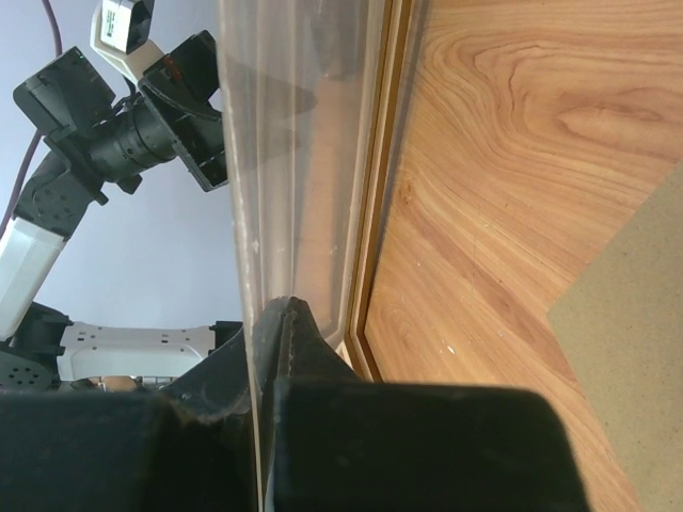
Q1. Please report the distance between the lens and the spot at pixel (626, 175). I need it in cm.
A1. 16.8 centimeters

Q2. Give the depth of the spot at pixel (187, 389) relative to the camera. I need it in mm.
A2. 72 millimeters

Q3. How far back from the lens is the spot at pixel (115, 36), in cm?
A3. 33.6 centimeters

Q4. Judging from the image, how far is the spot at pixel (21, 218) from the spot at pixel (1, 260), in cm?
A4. 6.3 centimeters

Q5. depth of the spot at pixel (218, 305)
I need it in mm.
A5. 963 millimeters

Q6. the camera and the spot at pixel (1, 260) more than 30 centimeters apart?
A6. Yes

